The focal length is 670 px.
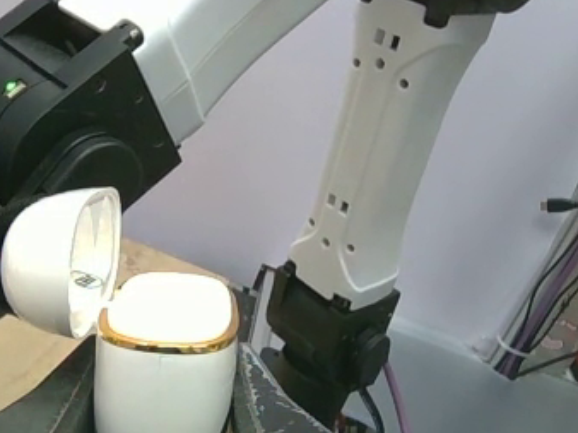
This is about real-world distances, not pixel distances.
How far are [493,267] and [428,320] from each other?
97 millimetres

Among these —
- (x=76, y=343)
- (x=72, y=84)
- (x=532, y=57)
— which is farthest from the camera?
(x=532, y=57)

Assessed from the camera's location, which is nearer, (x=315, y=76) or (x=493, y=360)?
(x=315, y=76)

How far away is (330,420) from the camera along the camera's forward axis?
51.5 cm

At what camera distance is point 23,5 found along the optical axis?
244 mm

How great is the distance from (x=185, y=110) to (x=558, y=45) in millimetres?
573

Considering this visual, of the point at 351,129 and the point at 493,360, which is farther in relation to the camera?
the point at 493,360

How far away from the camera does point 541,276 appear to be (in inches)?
30.42

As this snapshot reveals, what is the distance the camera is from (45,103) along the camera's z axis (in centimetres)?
20.5

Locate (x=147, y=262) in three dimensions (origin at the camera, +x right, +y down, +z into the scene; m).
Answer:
(-0.155, 0.051, 0.719)

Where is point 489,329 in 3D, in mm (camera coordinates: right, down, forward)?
(235, 135, 816)

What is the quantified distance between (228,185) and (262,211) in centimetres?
5.0

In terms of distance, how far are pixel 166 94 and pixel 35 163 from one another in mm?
56

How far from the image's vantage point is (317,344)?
0.47 meters

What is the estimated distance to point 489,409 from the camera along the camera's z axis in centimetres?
70.1

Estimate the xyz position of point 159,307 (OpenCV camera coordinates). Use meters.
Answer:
(-0.021, 0.014, 0.105)

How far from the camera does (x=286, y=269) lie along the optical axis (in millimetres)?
475

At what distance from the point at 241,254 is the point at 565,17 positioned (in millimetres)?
420

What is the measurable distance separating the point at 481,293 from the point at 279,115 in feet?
1.02

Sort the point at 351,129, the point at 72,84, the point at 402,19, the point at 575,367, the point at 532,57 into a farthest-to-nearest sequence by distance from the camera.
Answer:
the point at 575,367
the point at 532,57
the point at 351,129
the point at 402,19
the point at 72,84

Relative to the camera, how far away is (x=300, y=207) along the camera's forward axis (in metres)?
0.78

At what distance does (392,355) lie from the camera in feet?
2.38

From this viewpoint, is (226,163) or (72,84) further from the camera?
(226,163)
